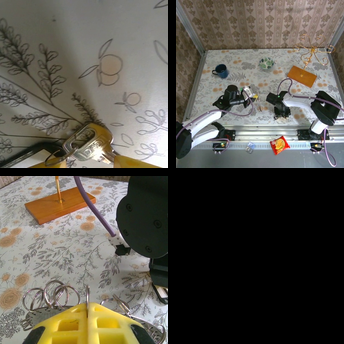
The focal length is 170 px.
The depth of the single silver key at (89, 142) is 3.3 inches.
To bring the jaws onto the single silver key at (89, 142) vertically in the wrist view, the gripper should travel 0.7 inches up.
